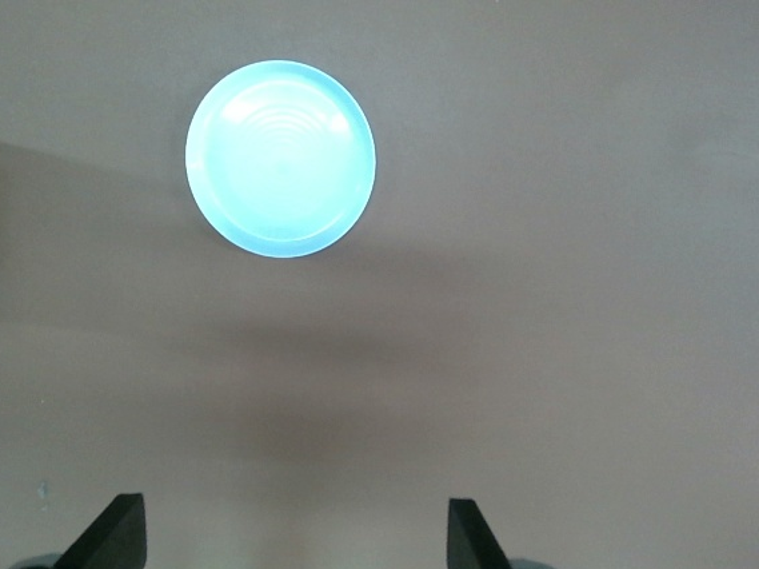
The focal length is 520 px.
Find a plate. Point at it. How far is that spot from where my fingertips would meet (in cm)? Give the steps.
Where the fingertips would meet: pixel (301, 510), depth ≈ 16.4 cm
Plate: pixel (280, 159), depth ≈ 51.9 cm
Forward = object depth - fingertip depth = 51.9 - 16.4 = 35.5 cm
Right of the fingertips ≈ -4.4 cm
Down from the fingertips ≈ -22.4 cm
Straight-line distance = √(forward² + right² + down²) = √(35.5² + (-4.4)² + (-22.4)²) = 42.2 cm
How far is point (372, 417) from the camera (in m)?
0.614
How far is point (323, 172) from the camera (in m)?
0.524
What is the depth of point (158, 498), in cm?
63.7
